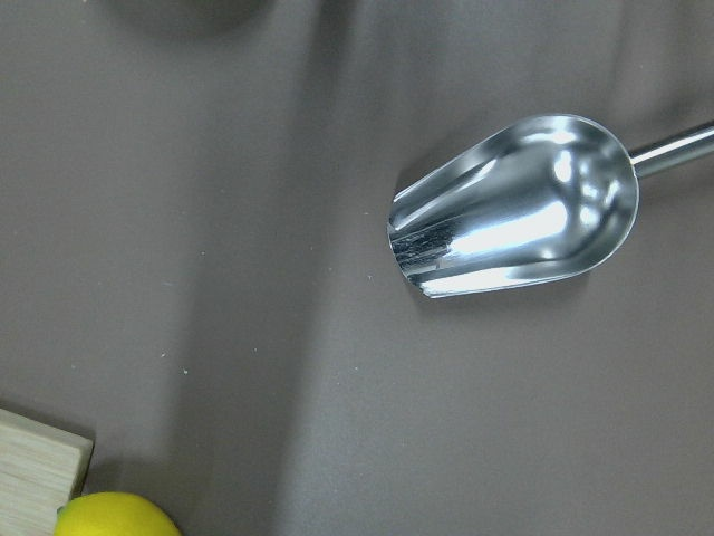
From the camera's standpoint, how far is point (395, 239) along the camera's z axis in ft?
1.10

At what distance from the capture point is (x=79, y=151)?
1.147ft

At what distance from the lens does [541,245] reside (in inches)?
12.49

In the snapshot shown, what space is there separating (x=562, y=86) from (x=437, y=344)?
0.19 m

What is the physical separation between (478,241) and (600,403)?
13.8 cm

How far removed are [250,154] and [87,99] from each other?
0.385 ft

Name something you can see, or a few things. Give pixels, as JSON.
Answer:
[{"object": "mirror-polished metal scoop", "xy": [524, 201]}]

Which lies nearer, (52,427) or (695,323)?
(695,323)

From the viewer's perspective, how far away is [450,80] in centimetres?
33.7

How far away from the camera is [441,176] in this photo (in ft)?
1.04

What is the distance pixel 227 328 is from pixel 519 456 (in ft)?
0.70

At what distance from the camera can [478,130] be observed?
33.7cm

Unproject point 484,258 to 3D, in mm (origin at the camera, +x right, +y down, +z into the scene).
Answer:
(79, -5, 322)

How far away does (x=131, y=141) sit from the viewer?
0.35 m

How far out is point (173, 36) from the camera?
0.34 metres

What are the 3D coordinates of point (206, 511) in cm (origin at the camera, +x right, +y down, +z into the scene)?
(-10.5, 17.0, 35.6)

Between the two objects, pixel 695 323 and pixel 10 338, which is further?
pixel 10 338
